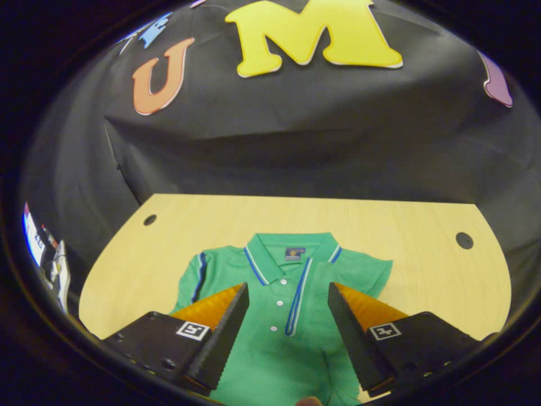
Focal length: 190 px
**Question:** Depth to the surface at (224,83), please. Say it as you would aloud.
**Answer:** thirty-three centimetres

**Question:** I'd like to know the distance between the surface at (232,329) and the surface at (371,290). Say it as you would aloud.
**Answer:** twenty-two centimetres

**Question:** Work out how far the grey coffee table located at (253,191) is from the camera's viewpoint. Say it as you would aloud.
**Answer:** no grey coffee table in view

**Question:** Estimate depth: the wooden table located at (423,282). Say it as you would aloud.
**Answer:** nineteen centimetres

